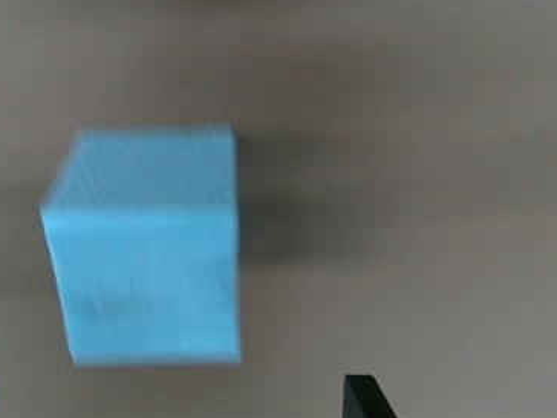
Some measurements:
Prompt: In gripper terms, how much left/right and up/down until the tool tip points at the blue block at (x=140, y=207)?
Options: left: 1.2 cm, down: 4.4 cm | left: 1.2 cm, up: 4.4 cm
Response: left: 1.2 cm, up: 4.4 cm

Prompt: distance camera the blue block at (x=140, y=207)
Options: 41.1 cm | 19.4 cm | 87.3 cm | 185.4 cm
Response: 19.4 cm

